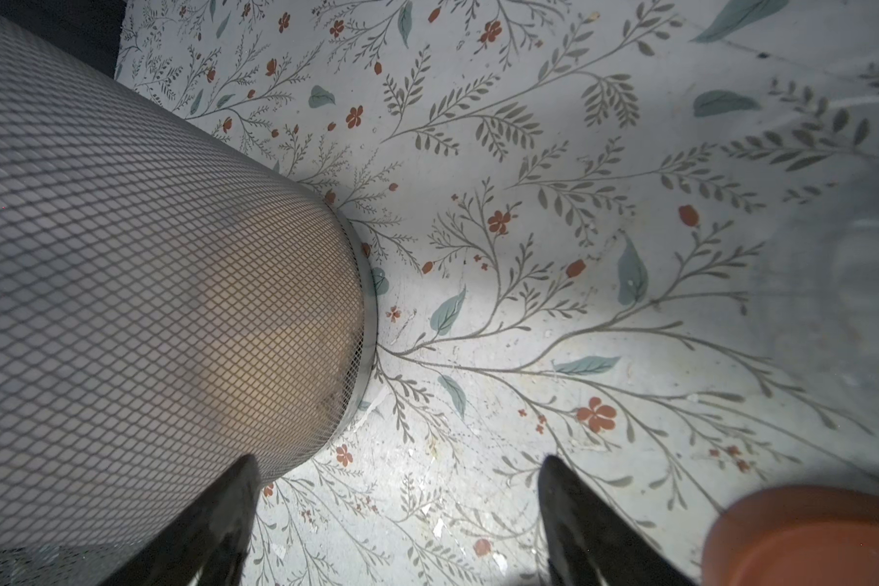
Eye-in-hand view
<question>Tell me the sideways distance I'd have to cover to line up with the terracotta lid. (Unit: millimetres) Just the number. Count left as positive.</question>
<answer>-131</answer>
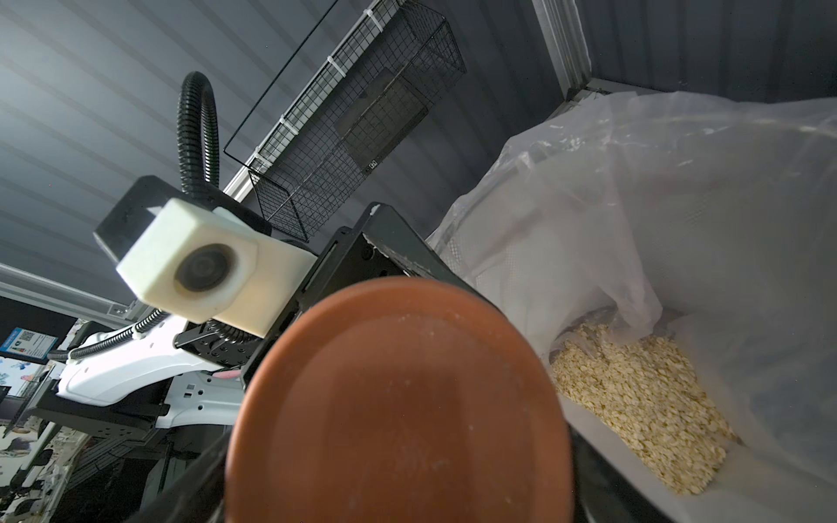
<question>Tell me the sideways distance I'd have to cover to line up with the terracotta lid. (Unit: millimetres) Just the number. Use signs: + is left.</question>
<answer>1</answer>
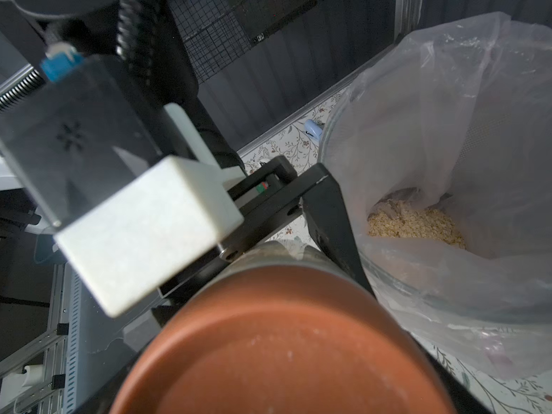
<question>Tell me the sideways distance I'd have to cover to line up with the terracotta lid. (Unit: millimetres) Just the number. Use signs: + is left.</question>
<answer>-10</answer>
